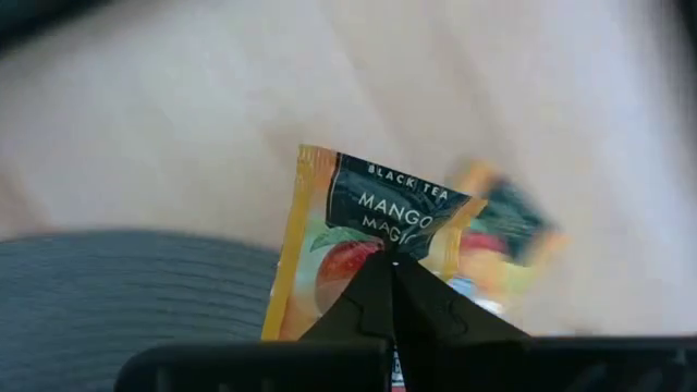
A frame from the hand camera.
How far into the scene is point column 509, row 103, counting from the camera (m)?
~0.165 m.
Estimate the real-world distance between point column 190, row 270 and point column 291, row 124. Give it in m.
~0.071 m.
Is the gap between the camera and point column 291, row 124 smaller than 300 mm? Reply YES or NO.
YES.
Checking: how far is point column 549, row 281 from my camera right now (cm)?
~18.4 cm.
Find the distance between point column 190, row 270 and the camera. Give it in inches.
~5.5 in.
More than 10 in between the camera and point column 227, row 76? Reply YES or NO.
NO.
